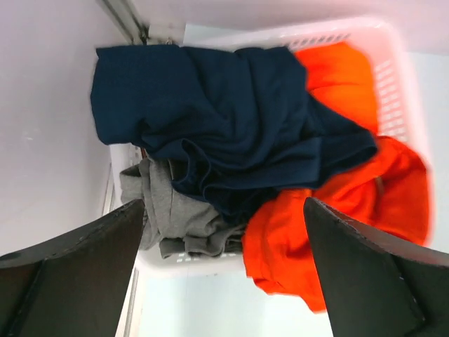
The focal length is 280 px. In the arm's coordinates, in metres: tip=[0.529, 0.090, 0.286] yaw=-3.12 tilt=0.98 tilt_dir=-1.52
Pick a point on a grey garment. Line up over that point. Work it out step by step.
Grey garment: pixel (173, 215)
Spot straight below the gripper: (231, 201)
Error right in the image ≈ -0.062 m
Error up in the image ≈ -0.016 m
Image right, in the arm's axes = (cos(yaw), sin(yaw)) = (cos(-3.12), sin(-3.12)) = (-1.000, -0.022)
Image up, in the arm's axes = (-sin(yaw), cos(yaw)) = (0.022, -1.000)
Move = error right × image right + error up × image up = -0.062 × (-1.000, -0.022) + (-0.016) × (0.022, -1.000) = (0.062, 0.017) m
New position = tip + move = (0.529, 0.090) + (0.062, 0.017) = (0.591, 0.107) m
Length of the move = √(0.062² + 0.017²) = 0.064 m
Lined up before the move (within 0.02 m)? 0.064 ≥ 0.02, so no
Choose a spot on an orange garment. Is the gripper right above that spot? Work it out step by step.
Orange garment: pixel (382, 193)
Spot straight below the gripper: (231, 201)
Error right in the image ≈ 0.154 m
Error up in the image ≈ 0.006 m
Image right, in the arm's axes = (cos(yaw), sin(yaw)) = (cos(-3.12), sin(-3.12)) = (-1.000, -0.022)
Image up, in the arm's axes = (-sin(yaw), cos(yaw)) = (0.022, -1.000)
Move = error right × image right + error up × image up = 0.154 × (-1.000, -0.022) + 0.006 × (0.022, -1.000) = (-0.154, -0.009) m
New position = tip + move = (0.529, 0.090) + (-0.154, -0.009) = (0.375, 0.081) m
Length of the move = √((-0.154)² + (-0.009)²) = 0.154 m
Lined up (within 0.02 m)? 0.154 ≥ 0.02, so no
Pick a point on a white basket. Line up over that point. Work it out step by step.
White basket: pixel (401, 121)
Spot straight below the gripper: (231, 201)
Error right in the image ≈ 0.196 m
Error up in the image ≈ 0.090 m
Image right, in the arm's axes = (cos(yaw), sin(yaw)) = (cos(-3.12), sin(-3.12)) = (-1.000, -0.022)
Image up, in the arm's axes = (-sin(yaw), cos(yaw)) = (0.022, -1.000)
Move = error right × image right + error up × image up = 0.196 × (-1.000, -0.022) + 0.090 × (0.022, -1.000) = (-0.194, -0.094) m
New position = tip + move = (0.529, 0.090) + (-0.194, -0.094) = (0.335, -0.004) m
Length of the move = √((-0.194)² + (-0.094)²) = 0.216 m
Lined up before the move (within 0.02 m)? 0.216 ≥ 0.02, so no
